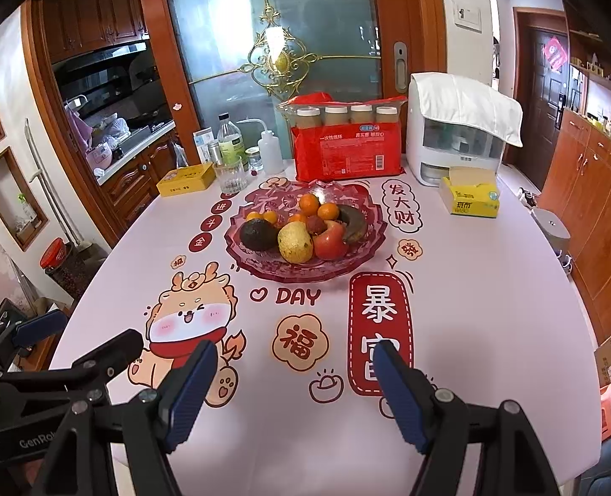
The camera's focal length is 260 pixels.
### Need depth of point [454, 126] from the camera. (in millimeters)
491 millimeters.

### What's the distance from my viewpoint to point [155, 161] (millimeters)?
1596 millimeters.

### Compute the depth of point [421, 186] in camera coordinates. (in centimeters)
62.0 centimeters.

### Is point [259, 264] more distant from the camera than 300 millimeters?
Yes.

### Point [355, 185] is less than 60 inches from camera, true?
Yes.

